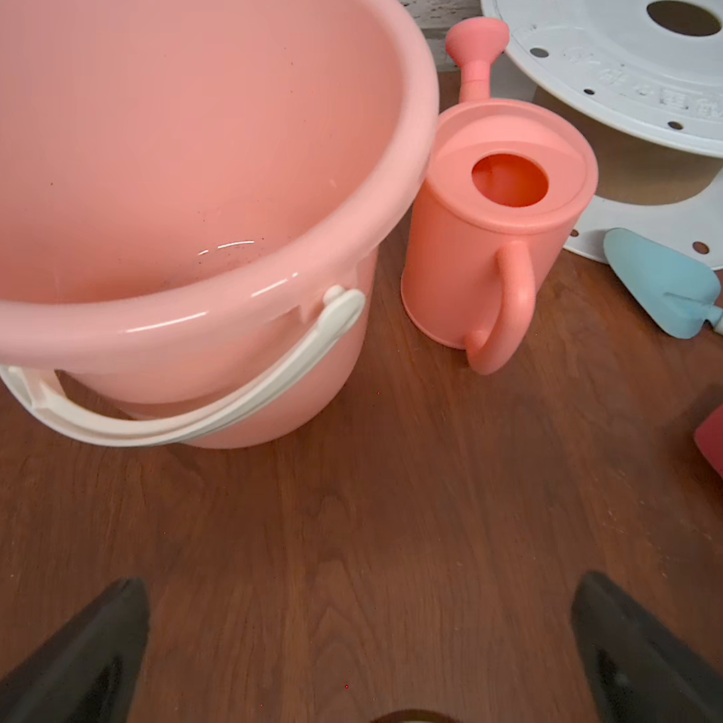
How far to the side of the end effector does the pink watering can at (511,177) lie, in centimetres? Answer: Maybe 8.3cm to the right.
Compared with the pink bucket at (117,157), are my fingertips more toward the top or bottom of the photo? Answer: The fingertips are nearer the bottom of the photo than the pink bucket at (117,157).
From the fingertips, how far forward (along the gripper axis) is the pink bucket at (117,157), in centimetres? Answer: The pink bucket at (117,157) is 21.0cm ahead.
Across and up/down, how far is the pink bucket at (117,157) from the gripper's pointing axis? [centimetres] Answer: It's 14.0cm to the left and 5.9cm up.
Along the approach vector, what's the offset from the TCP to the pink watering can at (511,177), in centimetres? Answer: Still 19.5cm.
